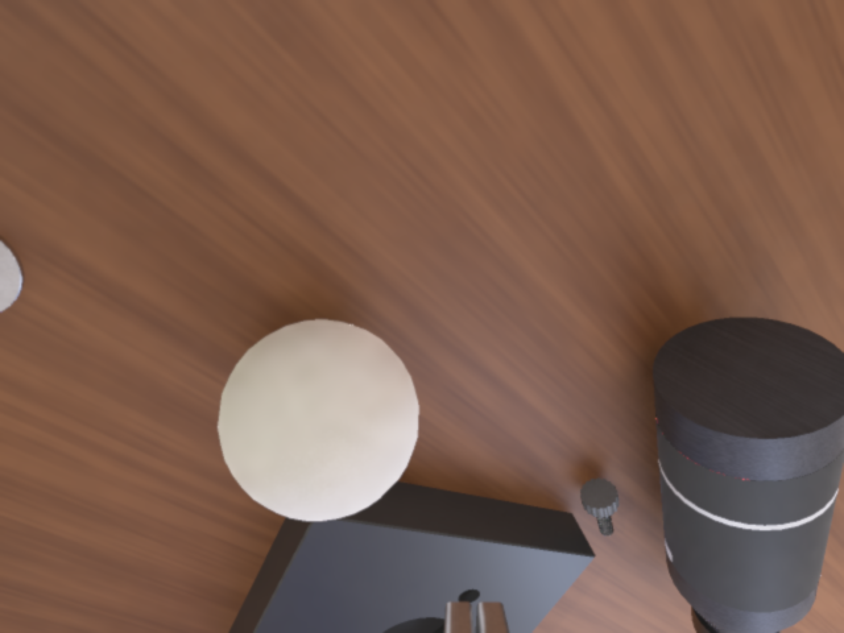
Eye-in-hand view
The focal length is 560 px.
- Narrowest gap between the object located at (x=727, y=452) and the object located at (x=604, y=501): 0.013 m
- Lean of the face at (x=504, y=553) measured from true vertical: 90°
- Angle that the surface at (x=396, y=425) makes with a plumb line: 40°
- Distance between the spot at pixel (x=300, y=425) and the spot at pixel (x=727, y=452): 0.102 m
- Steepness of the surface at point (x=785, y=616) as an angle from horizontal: 3°
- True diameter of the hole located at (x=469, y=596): 0.007 m
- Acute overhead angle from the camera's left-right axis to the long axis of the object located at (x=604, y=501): 72°
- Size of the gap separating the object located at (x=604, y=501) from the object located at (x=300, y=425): 0.082 m
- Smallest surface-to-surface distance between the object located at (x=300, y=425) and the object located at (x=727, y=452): 0.066 m
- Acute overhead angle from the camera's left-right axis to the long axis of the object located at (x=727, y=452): 74°
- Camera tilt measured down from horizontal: 57°
